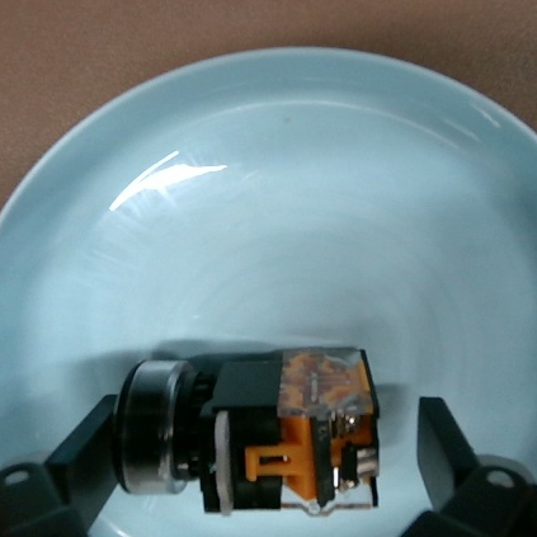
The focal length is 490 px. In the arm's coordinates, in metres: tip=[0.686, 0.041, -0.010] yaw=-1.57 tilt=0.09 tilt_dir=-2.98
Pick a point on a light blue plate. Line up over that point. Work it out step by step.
Light blue plate: pixel (312, 207)
Spot straight below the gripper: (274, 423)
Offset right in the picture: about 0.014 m
Offset up in the picture: about 0.073 m
Picture right, in the arm's axes = (cos(yaw), sin(yaw)) = (cos(-1.57), sin(-1.57)) = (0.001, -1.000)
Picture up, in the arm's axes = (-sin(yaw), cos(yaw)) = (1.000, 0.001)
Move = offset right * picture right + offset up * picture up = 0.014 * (0.001, -1.000) + 0.073 * (1.000, 0.001) = (0.073, -0.014) m
Goal = tip + move = (0.686, 0.041) + (0.073, -0.014) = (0.759, 0.027) m
Length of the move = sqrt(0.073^2 + (-0.014)^2) = 0.074 m
Already lined up (within 0.02 m)? 0.074 >= 0.02, so no
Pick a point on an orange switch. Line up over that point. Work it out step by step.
Orange switch: pixel (288, 437)
Spot straight below the gripper: (274, 423)
Offset right in the picture: about 0.007 m
Offset up in the picture: about 0.020 m (measured parallel to the ground, though from here the point appears below the landing spot)
Picture right, in the arm's axes = (cos(yaw), sin(yaw)) = (cos(-1.57), sin(-1.57)) = (0.001, -1.000)
Picture up, in the arm's axes = (-sin(yaw), cos(yaw)) = (1.000, 0.001)
Move = offset right * picture right + offset up * picture up = 0.007 * (0.001, -1.000) + 0.020 * (1.000, 0.001) = (0.020, -0.007) m
Goal = tip + move = (0.686, 0.041) + (0.020, -0.007) = (0.706, 0.034) m
Length of the move = sqrt(0.020^2 + (-0.007)^2) = 0.021 m
Already lined up (within 0.02 m)? 0.021 >= 0.02, so no
